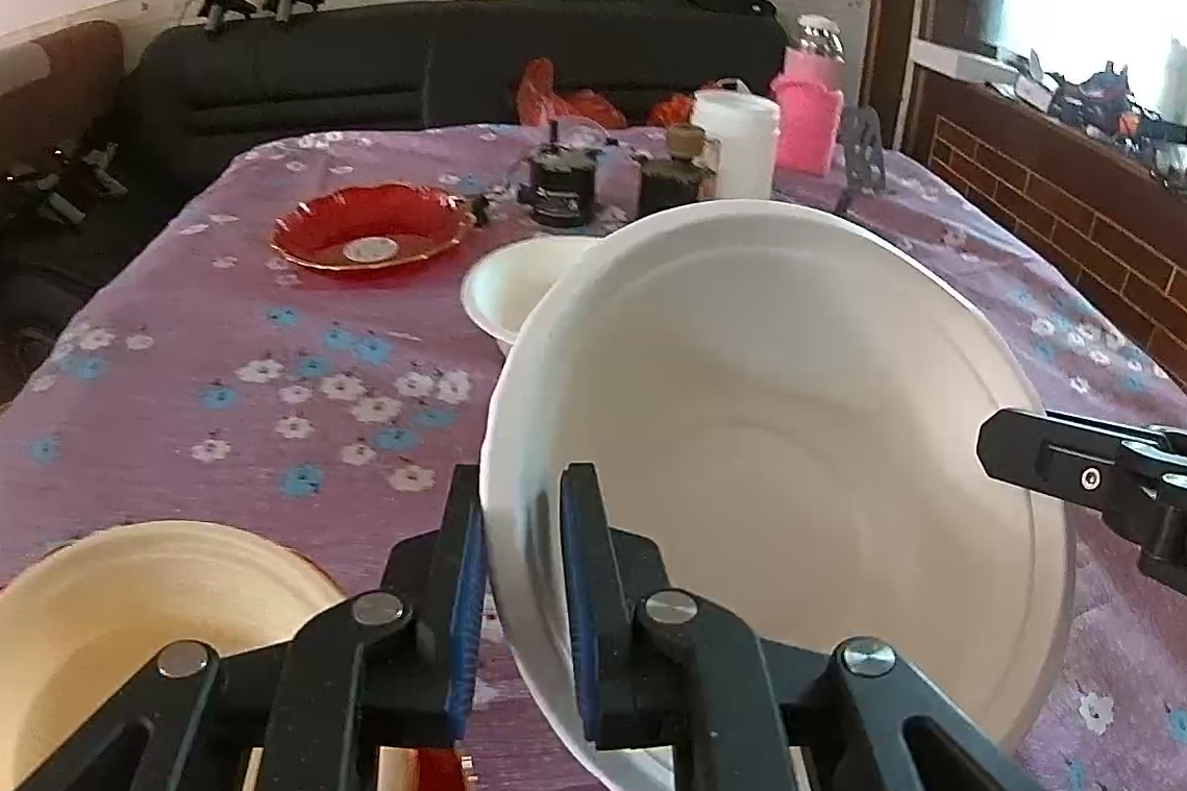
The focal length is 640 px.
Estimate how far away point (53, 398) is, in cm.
32.3
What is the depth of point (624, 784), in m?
0.087
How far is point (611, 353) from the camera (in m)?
0.148
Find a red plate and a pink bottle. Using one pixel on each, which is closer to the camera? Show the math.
Red plate: pixel (353, 230), depth ≈ 53.4 cm
Pink bottle: pixel (805, 90), depth ≈ 64.3 cm
Comparison: 53.4 < 64.3
Answer: red plate
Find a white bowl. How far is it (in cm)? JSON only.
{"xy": [776, 395], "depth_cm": 17.2}
